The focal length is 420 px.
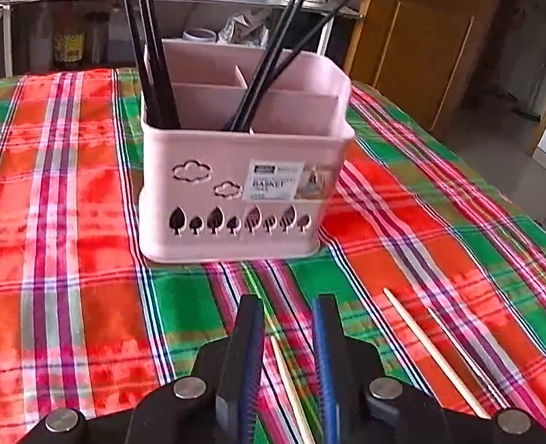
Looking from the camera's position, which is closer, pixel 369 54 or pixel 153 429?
pixel 153 429

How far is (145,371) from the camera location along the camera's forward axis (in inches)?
9.31

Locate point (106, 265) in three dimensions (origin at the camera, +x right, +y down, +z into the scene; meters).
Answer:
(-0.121, 0.032, 0.288)

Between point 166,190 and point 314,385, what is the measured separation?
0.521 feet

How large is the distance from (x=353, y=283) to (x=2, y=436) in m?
0.274

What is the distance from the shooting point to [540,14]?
9.334 ft

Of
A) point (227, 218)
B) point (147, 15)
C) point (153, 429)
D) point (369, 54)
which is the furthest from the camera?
point (369, 54)

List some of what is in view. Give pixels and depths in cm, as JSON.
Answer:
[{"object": "pale wooden chopstick", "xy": [304, 432], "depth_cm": 22.2}]

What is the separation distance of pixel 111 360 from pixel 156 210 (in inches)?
4.22

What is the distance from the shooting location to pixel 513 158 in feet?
8.199

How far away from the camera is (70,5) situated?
46.06 inches

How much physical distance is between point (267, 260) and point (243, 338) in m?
0.234

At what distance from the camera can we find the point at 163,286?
11.20 inches

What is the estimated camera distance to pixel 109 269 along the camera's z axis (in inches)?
11.19

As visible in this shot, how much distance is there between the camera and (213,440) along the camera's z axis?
0.071m

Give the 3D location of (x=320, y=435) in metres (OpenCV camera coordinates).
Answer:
(0.027, 0.127, 0.225)

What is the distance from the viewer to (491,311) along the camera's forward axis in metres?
0.328

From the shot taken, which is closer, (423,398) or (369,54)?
(423,398)
